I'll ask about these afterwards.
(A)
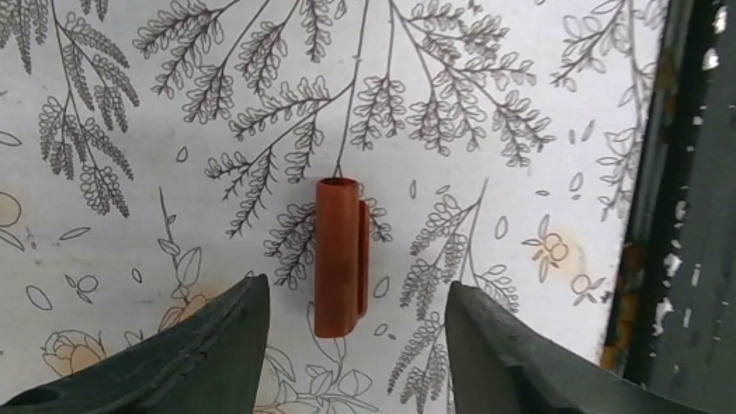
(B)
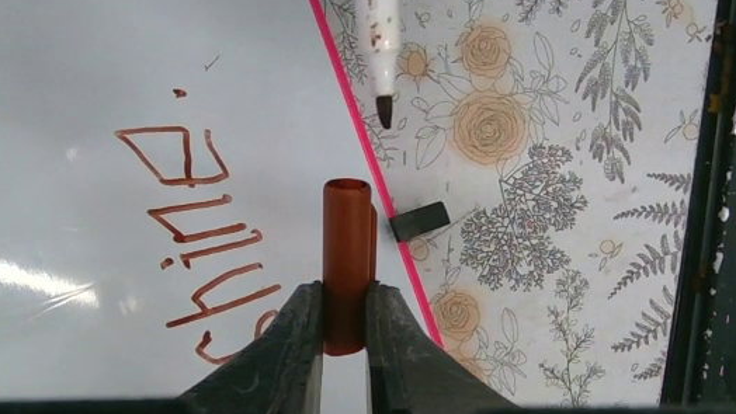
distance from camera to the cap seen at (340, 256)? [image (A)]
6.1 inches
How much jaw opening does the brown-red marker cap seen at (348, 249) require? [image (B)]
0.5 inches
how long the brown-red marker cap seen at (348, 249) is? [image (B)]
1.6 inches
